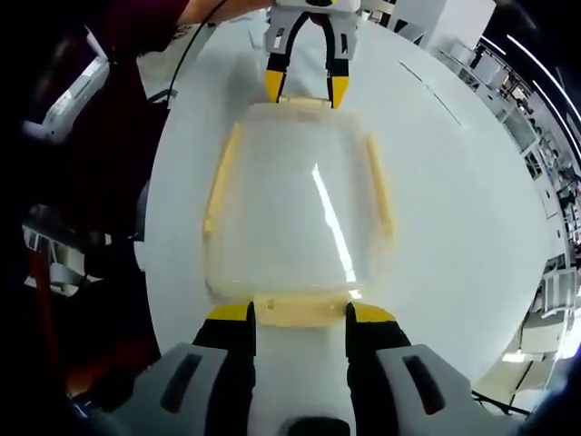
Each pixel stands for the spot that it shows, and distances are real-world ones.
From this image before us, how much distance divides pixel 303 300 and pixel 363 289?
0.168 ft

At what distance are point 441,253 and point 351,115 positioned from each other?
20.8cm

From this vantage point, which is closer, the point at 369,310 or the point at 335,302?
the point at 369,310

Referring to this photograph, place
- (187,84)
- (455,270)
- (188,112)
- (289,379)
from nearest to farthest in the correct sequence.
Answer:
(289,379) < (455,270) < (188,112) < (187,84)

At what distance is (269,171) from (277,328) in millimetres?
136

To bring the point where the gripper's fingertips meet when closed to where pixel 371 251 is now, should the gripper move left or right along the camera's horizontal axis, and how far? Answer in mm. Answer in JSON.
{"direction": "right", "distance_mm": 47}

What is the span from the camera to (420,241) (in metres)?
0.174

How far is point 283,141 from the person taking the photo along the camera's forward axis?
0.604ft

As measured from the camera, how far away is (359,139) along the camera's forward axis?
0.196 m

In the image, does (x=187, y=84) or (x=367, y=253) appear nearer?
(x=367, y=253)

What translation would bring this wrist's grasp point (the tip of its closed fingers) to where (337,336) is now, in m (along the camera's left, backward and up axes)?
(-0.018, -0.009, -0.041)

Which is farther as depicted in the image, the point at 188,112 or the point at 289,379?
the point at 188,112

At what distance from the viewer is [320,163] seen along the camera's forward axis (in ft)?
0.580

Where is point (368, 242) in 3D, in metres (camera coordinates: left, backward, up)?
(-0.055, -0.154, -0.018)

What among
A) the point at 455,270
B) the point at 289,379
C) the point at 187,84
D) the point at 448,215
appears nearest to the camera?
the point at 289,379

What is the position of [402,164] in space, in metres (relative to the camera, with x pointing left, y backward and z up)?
(-0.125, -0.208, 0.069)

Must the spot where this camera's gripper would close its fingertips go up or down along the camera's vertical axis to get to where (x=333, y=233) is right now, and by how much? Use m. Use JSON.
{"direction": "up", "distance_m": 0.044}

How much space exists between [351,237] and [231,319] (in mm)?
110

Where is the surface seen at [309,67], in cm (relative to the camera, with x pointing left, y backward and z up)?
(-1.3, -27.9, 29.0)

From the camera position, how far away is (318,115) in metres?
0.205

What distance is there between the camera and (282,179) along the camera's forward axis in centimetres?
16.8

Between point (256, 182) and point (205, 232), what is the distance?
0.207 feet

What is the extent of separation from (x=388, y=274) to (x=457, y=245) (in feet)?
0.381

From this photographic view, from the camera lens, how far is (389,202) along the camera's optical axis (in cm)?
18.6

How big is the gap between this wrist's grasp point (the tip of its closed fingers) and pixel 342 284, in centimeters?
2.4

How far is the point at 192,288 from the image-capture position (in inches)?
5.46

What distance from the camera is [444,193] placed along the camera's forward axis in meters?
0.201
